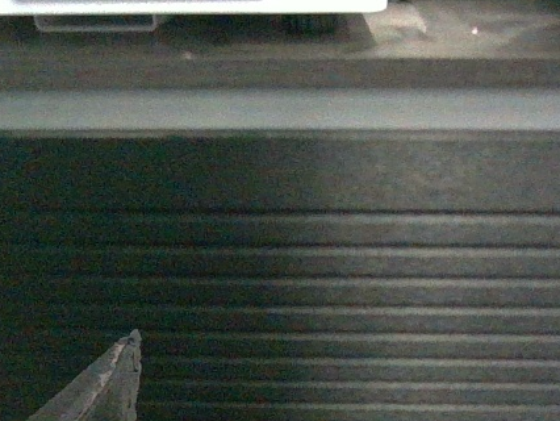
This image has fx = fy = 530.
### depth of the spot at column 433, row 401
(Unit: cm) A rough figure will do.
~37 centimetres

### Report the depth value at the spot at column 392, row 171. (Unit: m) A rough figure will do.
~0.29 metres

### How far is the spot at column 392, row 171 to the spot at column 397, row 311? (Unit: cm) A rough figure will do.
~10 centimetres

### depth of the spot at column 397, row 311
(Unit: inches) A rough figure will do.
~13 inches

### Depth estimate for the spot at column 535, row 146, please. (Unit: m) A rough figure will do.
~0.28 metres

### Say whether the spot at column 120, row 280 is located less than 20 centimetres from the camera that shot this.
no

